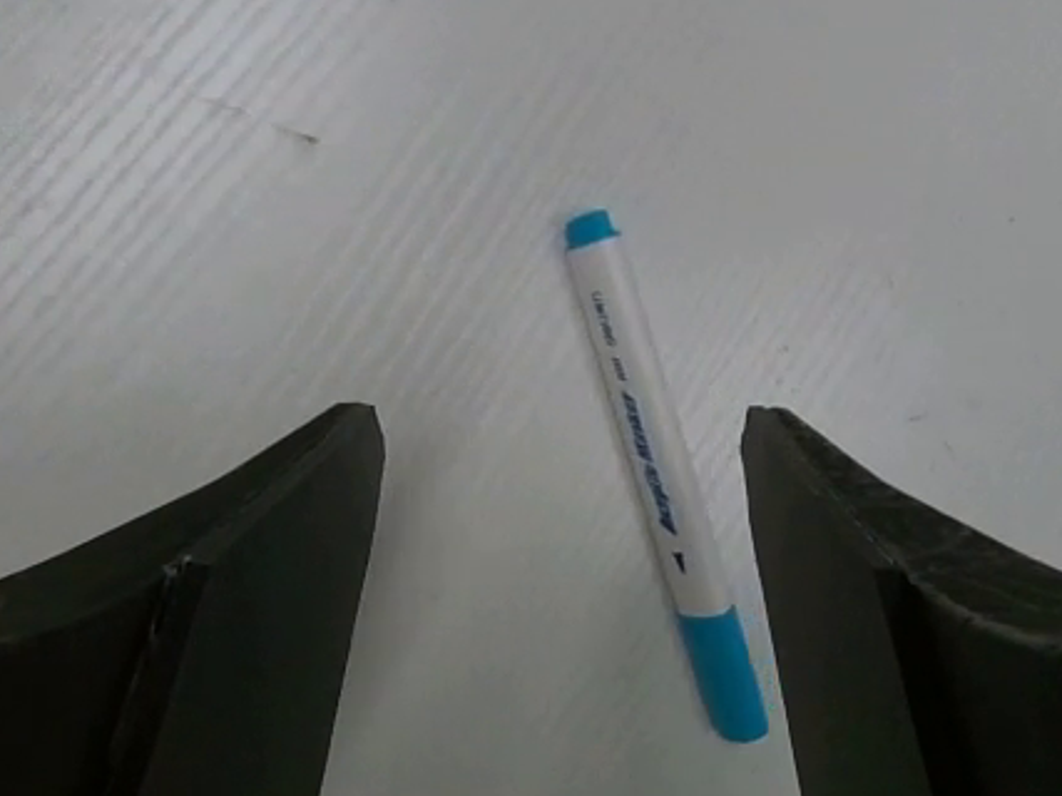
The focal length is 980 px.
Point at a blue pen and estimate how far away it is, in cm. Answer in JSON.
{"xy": [662, 468], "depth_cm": 21.4}
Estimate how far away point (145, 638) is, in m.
0.07
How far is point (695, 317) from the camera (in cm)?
22.3
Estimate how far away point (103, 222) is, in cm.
18.8
